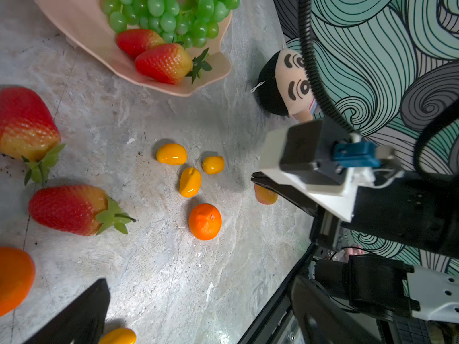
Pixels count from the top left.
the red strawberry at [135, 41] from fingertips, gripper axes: left: 7.3 centimeters; up: 11.6 centimeters; forward: 19.1 centimeters
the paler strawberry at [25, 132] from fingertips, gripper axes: left: 13.0 centimeters; up: 5.1 centimeters; forward: 7.8 centimeters
